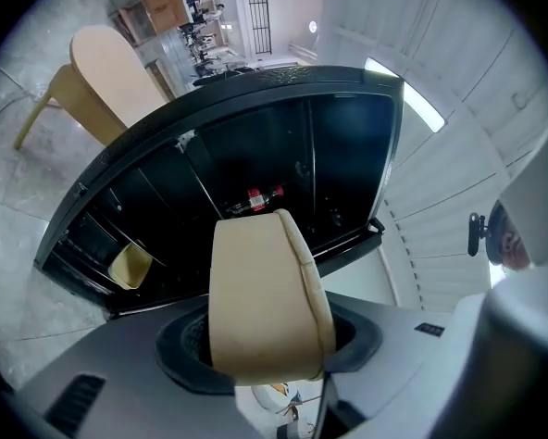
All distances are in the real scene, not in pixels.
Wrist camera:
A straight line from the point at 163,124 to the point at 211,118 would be 5 cm long.
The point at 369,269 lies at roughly 190 cm from the camera.
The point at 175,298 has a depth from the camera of 30 cm.
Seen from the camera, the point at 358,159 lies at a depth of 24 cm.
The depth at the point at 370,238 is 32 cm.
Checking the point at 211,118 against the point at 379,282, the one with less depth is the point at 211,118.
